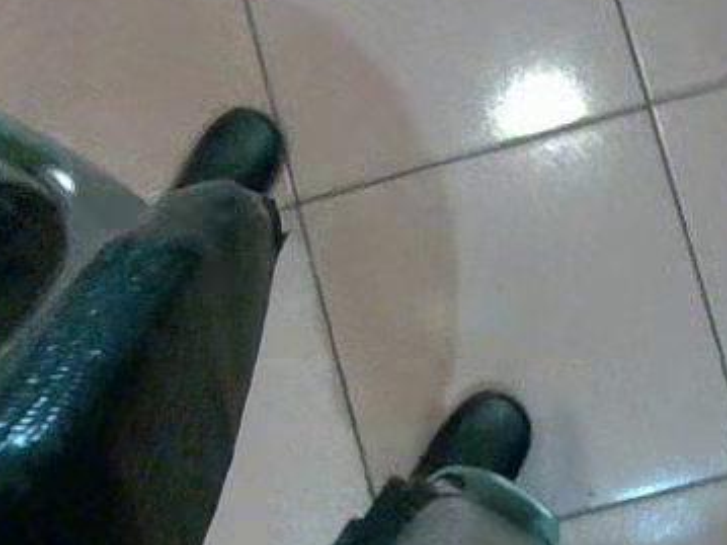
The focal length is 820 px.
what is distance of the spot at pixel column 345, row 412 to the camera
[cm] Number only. 65.8
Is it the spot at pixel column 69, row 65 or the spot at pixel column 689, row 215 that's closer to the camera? spot at pixel column 689, row 215
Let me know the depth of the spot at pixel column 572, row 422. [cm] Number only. 62.4
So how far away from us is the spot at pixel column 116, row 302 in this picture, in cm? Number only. 7.1
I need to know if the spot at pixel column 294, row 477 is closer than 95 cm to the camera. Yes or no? Yes.
